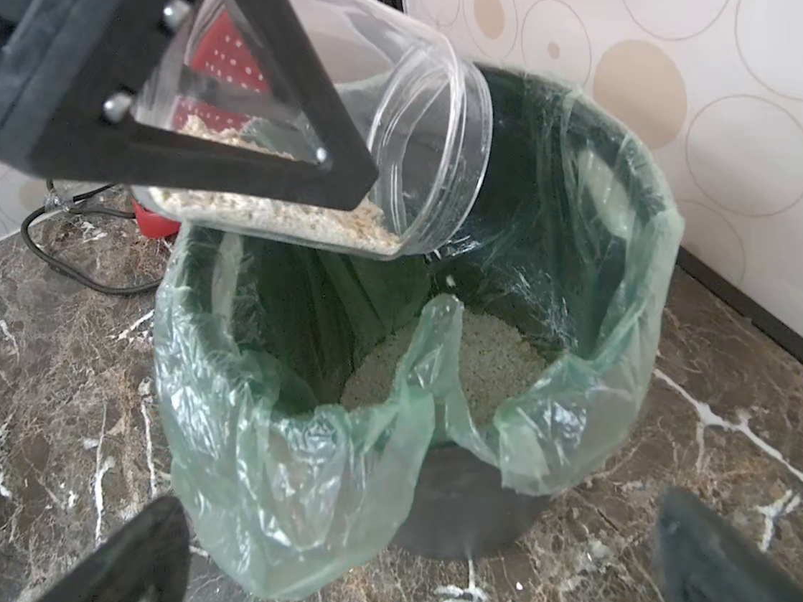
wrist-cam gripper alignment to the jar located at (x=415, y=96):
left: 0.003 meters, up: 0.058 meters
the jar located at (x=415, y=96) camera depth:
0.153 meters
